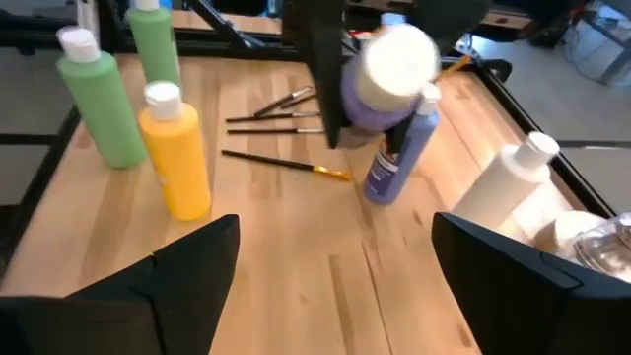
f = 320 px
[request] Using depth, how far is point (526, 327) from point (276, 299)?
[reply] 284 millimeters.
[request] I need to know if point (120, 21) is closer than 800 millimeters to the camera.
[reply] Yes.
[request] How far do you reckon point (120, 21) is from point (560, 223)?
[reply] 722 millimeters.
